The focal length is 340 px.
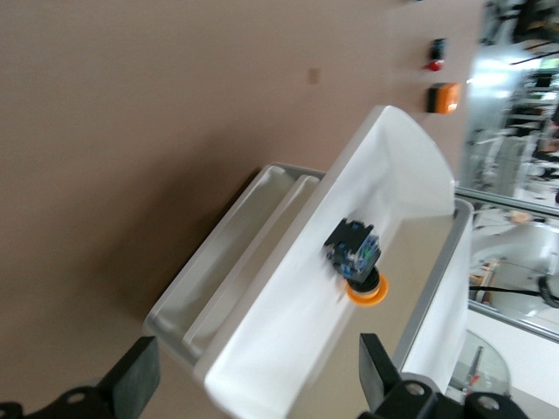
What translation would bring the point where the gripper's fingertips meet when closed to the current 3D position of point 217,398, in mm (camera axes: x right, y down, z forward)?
(-31, 55, 48)

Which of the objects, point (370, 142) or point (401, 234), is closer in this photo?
point (370, 142)

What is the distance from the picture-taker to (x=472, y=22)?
3.707ft

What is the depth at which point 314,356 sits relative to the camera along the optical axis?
31.7cm

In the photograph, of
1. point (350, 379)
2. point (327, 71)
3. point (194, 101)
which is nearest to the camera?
point (350, 379)

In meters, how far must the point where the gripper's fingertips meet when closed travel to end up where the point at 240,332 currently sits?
0.060

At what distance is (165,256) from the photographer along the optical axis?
41.1 centimetres

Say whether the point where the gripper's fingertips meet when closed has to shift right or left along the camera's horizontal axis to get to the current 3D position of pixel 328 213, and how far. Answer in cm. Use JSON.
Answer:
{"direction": "right", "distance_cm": 4.8}

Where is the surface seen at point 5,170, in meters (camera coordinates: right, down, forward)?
(-0.224, -0.035, 0.272)

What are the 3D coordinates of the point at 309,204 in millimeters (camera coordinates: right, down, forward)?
(21, -7, 267)

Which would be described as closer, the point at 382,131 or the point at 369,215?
the point at 382,131

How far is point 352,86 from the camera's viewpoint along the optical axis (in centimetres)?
64.2

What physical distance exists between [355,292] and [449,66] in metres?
1.014

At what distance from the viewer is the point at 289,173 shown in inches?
19.02

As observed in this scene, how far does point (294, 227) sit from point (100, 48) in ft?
0.786

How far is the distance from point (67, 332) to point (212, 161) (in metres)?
0.245

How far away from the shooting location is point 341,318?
0.340m

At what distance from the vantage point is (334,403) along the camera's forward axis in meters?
0.311

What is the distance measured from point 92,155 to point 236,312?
214mm

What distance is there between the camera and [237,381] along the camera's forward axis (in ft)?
0.755

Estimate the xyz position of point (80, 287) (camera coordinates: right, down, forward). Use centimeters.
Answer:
(-20.4, 7.6, 34.1)

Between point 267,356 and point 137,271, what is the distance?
20.8cm

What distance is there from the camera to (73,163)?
308mm

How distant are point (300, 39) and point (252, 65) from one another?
10.9cm

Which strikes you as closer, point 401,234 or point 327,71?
point 401,234

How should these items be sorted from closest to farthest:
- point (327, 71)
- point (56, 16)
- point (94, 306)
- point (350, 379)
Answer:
point (56, 16), point (350, 379), point (94, 306), point (327, 71)

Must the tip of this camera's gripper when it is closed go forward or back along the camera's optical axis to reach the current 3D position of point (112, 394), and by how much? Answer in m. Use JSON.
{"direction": "back", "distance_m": 0.052}
